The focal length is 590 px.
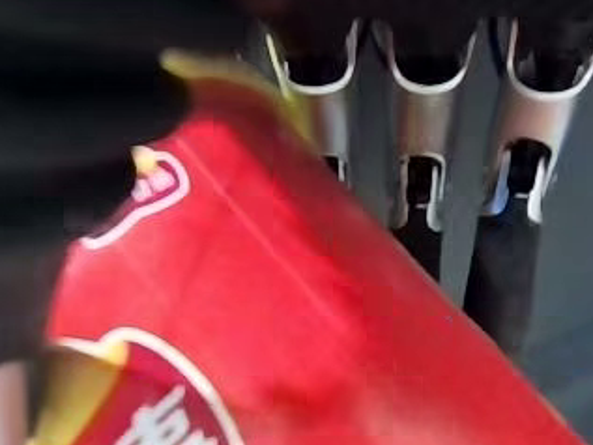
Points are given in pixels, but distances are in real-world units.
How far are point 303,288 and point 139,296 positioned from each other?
0.081 ft

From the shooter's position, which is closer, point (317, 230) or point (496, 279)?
point (317, 230)

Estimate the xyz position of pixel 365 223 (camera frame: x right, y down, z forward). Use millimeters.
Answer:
(11, 0, 94)

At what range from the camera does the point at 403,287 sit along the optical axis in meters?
0.085

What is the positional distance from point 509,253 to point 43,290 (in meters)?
0.092

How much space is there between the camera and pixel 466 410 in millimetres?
73

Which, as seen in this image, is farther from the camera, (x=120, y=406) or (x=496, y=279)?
(x=496, y=279)

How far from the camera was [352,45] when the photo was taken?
0.349 feet

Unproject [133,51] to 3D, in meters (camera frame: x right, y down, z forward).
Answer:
(-0.014, -0.014, 0.056)

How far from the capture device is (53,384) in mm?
88

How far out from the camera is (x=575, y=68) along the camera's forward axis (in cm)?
9.8

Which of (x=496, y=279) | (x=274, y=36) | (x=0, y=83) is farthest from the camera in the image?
(x=496, y=279)

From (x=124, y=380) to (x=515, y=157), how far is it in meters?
0.083

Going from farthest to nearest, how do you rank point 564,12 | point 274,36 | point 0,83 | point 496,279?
1. point 496,279
2. point 274,36
3. point 564,12
4. point 0,83

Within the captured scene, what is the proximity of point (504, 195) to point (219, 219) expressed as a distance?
0.062 meters

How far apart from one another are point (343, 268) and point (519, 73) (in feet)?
0.157

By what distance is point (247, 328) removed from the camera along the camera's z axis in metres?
0.081

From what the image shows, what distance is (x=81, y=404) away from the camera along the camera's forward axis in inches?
3.37

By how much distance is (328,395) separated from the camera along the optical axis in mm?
74

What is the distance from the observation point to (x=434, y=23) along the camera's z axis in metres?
0.079

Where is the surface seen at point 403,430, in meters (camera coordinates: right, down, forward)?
(0.013, 0.026, 0.070)

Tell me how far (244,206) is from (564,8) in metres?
0.050

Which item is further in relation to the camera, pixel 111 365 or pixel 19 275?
pixel 111 365
